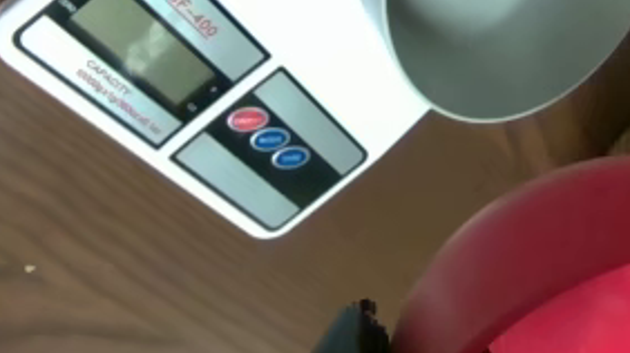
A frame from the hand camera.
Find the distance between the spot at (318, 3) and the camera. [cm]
25.4 cm
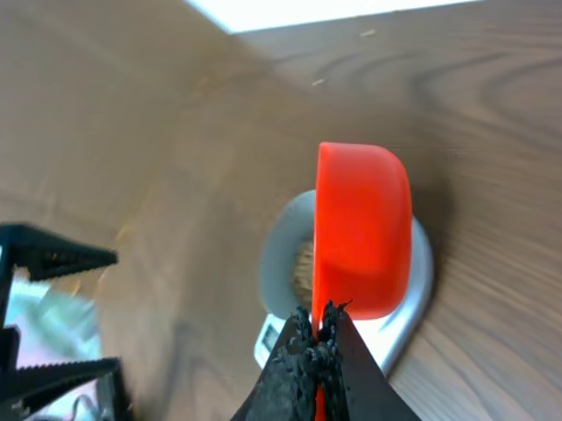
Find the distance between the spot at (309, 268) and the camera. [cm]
36.4 cm
